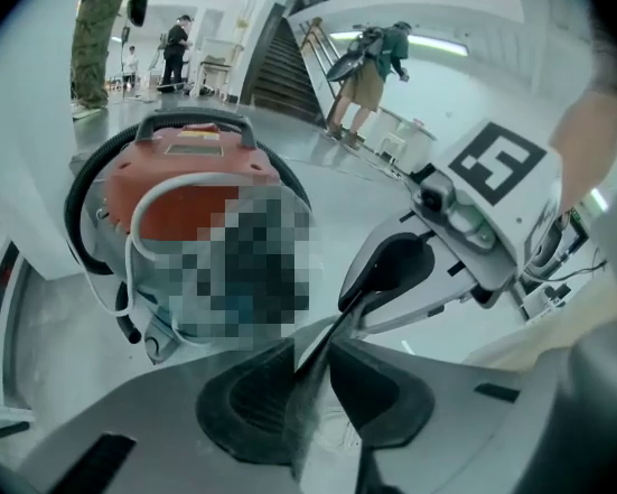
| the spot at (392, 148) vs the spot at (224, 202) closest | the spot at (224, 202) |
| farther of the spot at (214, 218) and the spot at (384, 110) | the spot at (384, 110) |
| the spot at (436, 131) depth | 6.6 feet |
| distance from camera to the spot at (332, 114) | 7.2 feet |
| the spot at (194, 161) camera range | 0.4 feet |
